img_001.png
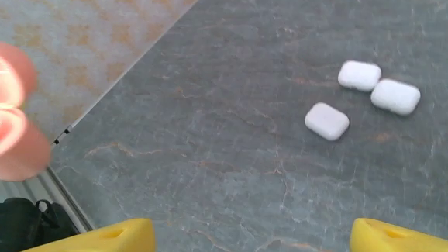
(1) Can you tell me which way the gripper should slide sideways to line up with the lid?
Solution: Left
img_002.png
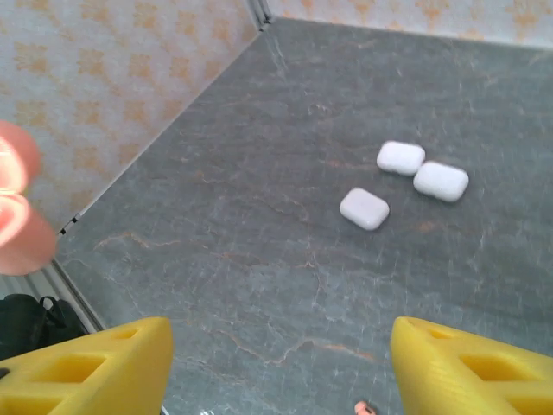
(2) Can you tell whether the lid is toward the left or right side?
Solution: Left
